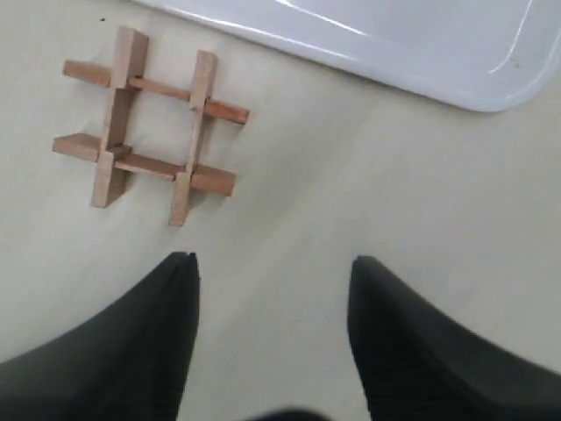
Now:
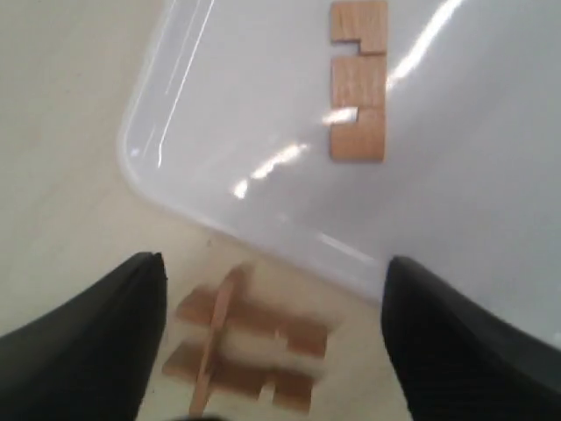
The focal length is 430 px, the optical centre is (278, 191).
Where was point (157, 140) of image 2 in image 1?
out of view
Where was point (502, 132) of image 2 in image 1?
out of view
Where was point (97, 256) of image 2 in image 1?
out of view
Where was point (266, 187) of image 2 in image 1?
out of view
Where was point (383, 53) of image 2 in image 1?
out of view
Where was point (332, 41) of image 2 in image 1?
out of view
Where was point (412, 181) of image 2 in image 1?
out of view
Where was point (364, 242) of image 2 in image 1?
out of view
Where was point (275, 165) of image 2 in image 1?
out of view
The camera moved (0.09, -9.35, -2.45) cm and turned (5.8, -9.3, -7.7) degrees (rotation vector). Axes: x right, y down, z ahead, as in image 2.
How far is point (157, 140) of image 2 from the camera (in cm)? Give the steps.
Same point in image 1: out of view, so can't triangulate
Depth ≈ 22.1 cm
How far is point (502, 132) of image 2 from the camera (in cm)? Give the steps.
Same point in image 1: out of view, so can't triangulate
Depth ≈ 19.7 cm
